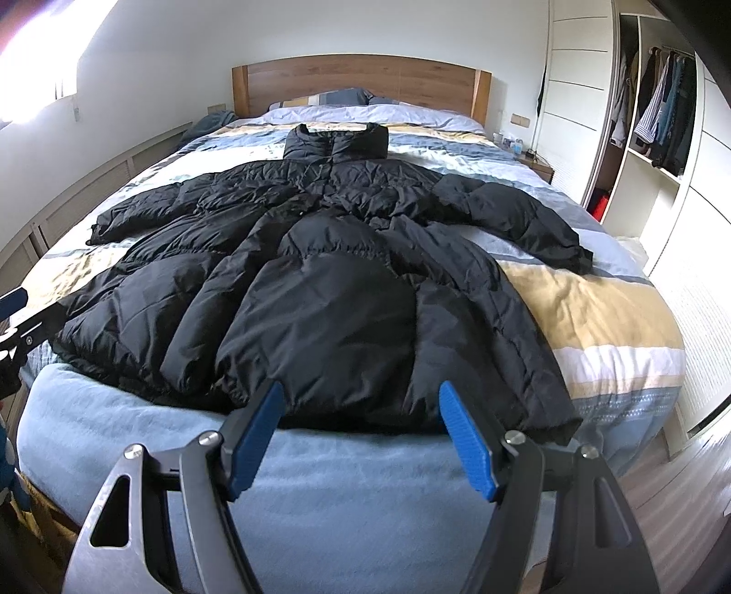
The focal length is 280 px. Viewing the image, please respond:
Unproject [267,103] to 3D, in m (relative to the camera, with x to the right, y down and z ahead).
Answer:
(-0.689, -1.493, 1.565)

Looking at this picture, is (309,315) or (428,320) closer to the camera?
(309,315)

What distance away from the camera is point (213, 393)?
186mm

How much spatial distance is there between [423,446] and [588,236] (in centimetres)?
67.0

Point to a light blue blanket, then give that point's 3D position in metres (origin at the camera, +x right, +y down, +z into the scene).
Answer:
(343, 494), at (-0.013, 0.131, 0.165)

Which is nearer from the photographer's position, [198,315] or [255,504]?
[255,504]

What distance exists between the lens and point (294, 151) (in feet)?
2.204

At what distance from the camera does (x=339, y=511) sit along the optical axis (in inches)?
6.04

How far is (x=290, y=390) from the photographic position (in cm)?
17.8

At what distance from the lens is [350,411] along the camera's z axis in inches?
6.80

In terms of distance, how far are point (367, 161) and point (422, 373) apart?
0.562 m

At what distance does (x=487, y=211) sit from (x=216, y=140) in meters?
1.427

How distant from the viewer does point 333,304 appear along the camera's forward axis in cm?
22.0

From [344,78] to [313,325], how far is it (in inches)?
80.60

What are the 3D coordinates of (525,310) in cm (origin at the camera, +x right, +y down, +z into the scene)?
(17.5, 0.3, 26.2)

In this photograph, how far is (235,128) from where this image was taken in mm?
1347

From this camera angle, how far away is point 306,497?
0.160 m

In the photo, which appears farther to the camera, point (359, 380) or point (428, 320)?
point (428, 320)
